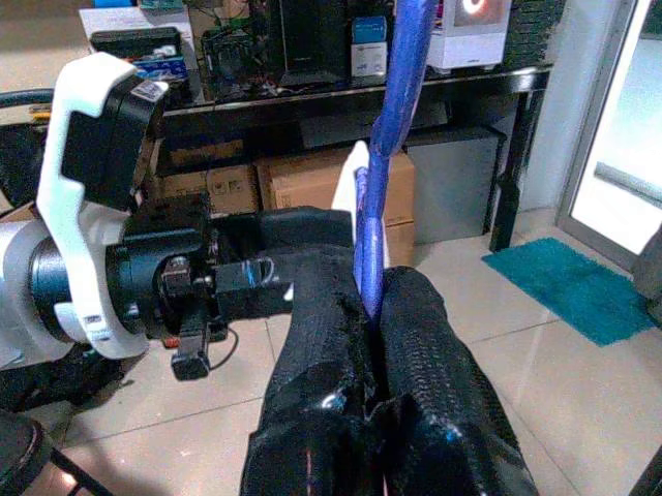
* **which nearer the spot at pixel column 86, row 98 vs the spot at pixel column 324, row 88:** spot at pixel column 86, row 98
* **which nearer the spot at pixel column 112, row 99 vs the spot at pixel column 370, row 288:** spot at pixel column 370, row 288
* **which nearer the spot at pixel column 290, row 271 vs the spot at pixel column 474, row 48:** spot at pixel column 290, row 271
